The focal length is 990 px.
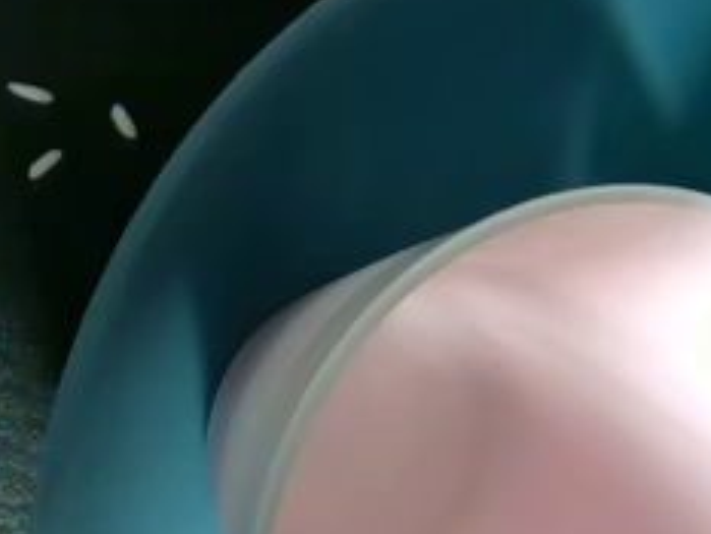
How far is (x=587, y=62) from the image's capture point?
0.566 ft

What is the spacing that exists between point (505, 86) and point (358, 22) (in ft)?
0.15

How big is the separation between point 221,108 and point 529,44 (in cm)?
6.3

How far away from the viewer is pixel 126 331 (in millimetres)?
121

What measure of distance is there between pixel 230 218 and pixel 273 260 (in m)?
0.02

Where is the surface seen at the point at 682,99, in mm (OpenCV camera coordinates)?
(58, -30, 183)

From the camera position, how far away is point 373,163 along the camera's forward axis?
0.522 ft

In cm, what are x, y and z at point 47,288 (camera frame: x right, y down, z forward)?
(-5.0, 0.4, 16.0)

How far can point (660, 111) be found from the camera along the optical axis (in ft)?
0.61

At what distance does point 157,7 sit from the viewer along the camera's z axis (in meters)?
0.17

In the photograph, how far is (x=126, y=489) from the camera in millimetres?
131

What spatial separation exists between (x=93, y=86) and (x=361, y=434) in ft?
0.24

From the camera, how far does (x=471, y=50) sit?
0.16 meters

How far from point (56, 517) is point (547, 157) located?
4.34 inches

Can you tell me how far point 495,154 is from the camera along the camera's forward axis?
178mm

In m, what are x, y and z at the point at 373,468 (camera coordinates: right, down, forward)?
(0.003, 0.035, 0.172)

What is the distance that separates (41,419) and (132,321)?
0.157 feet

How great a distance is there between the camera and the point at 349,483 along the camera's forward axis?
0.17 m
